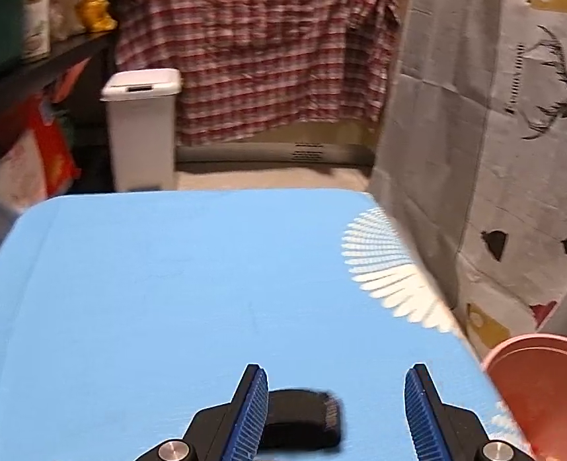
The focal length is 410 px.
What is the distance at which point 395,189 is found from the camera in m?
1.081

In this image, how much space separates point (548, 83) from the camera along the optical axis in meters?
0.482

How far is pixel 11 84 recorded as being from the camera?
434 millimetres

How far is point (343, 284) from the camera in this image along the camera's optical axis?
1.259 ft

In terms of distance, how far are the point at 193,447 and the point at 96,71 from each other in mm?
1189

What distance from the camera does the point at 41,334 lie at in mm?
291

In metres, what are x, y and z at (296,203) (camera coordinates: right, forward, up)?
(0.016, 0.509, 0.034)

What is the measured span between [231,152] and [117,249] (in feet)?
3.157

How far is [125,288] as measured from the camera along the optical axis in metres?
0.350

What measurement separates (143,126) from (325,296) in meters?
0.763

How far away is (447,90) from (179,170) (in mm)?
839

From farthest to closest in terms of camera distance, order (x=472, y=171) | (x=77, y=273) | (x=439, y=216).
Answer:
(x=439, y=216) → (x=472, y=171) → (x=77, y=273)

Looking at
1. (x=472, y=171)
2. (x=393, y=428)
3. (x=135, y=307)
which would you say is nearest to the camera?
(x=393, y=428)

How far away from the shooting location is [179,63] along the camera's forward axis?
1.065m

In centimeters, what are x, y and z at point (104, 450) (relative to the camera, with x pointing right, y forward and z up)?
(-12.1, 21.7, -13.6)

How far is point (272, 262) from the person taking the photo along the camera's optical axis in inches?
15.85

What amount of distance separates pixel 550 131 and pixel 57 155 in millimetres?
930

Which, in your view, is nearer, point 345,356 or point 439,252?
point 345,356

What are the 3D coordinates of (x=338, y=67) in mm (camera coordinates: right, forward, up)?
(149, 1136, 488)

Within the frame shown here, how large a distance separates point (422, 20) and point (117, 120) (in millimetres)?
798

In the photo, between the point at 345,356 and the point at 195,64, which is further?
the point at 195,64

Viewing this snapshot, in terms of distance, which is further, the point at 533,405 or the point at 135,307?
the point at 533,405

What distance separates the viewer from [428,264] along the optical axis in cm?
92.7
